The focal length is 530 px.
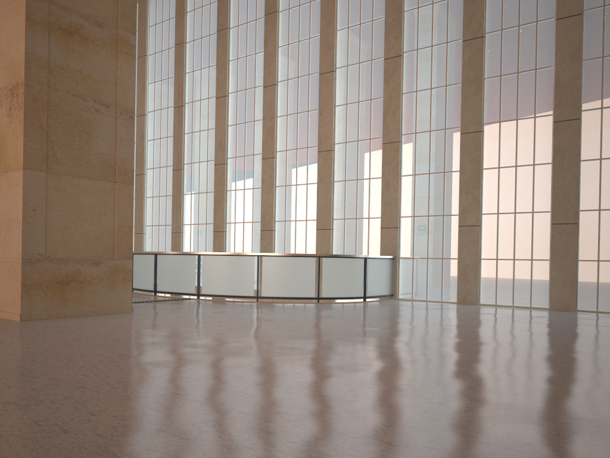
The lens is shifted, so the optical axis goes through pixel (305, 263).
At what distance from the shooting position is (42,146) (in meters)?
12.5

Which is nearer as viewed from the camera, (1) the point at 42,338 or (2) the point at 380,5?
(1) the point at 42,338

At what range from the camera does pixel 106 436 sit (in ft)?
14.8

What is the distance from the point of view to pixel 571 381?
6.96 m

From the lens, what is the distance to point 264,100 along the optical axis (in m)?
25.7

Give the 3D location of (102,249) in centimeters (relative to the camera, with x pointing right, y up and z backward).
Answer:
(-535, 37, -1391)

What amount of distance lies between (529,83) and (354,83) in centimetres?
730

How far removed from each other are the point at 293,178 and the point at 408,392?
1951 cm

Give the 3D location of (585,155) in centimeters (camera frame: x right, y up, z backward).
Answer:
(940, 363, -1768)

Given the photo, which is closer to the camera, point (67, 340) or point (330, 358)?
point (330, 358)

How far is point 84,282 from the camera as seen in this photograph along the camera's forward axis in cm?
1348

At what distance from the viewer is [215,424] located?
4.89 meters

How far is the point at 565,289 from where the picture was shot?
58.7ft

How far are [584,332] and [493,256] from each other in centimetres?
753

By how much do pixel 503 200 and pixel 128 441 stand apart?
1761cm

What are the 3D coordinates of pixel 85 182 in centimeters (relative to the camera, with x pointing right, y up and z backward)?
(-562, 208, -1349)

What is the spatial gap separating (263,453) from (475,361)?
5070 mm

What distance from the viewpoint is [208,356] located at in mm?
8238

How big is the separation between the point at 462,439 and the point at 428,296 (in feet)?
54.6

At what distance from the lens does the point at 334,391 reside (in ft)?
20.4

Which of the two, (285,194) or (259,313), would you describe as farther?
(285,194)

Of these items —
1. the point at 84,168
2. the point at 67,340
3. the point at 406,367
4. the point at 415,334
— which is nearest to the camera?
the point at 406,367

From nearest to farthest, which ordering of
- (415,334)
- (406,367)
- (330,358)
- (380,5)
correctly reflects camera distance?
(406,367), (330,358), (415,334), (380,5)
